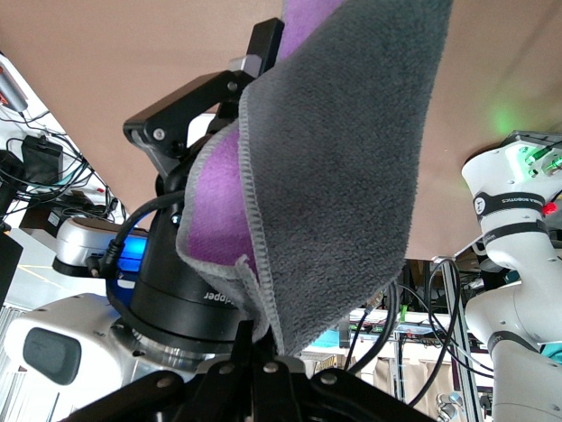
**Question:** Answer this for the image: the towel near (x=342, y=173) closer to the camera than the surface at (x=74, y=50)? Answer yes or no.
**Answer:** Yes.

